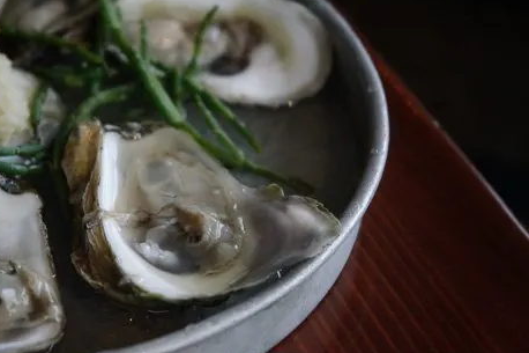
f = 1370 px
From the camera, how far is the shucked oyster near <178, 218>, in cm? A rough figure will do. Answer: About 43 cm
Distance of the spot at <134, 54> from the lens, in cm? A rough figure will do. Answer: About 49 cm
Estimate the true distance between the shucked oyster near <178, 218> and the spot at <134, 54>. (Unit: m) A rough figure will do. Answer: About 0.08 m
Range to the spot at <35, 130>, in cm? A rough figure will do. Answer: About 48 cm
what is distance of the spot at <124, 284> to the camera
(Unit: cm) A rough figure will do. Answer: About 41 cm
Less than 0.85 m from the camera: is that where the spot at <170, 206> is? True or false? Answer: True
